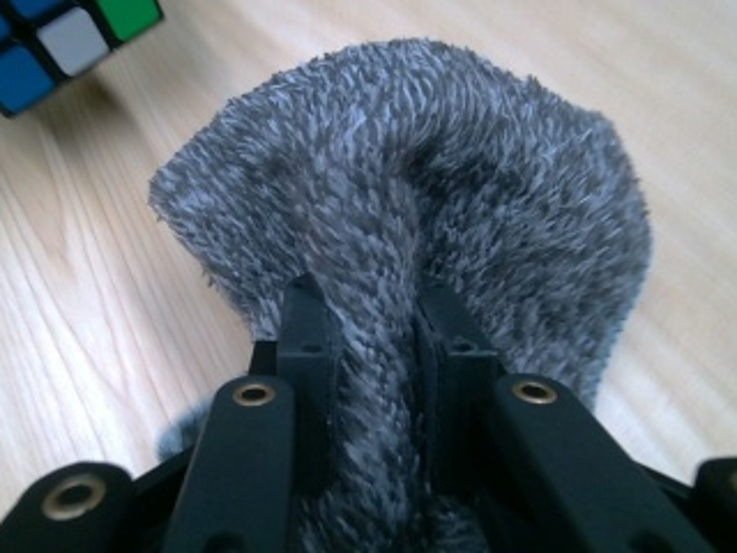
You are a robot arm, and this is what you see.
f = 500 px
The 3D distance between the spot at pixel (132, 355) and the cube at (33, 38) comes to 0.093 meters.
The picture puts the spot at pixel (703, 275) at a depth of 0.166 meters.
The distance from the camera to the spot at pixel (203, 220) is 0.101 meters.
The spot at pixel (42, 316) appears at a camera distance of 0.136 meters.
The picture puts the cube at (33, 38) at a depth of 0.131 meters.
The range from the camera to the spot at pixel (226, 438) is 0.060 meters.
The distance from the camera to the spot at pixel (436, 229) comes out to 0.104 meters.
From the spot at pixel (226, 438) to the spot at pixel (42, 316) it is 0.109 meters.
